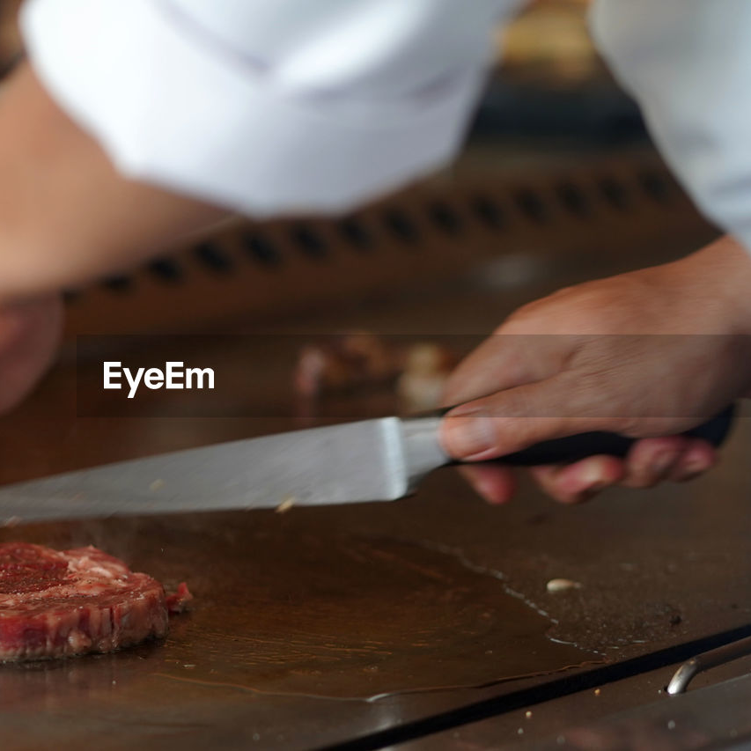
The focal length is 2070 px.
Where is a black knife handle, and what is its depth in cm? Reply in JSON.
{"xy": [604, 443], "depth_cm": 86.8}
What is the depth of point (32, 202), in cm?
65.3
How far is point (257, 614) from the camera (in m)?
0.86
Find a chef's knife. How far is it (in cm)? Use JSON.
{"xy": [267, 474], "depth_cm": 86.1}
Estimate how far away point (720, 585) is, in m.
0.89
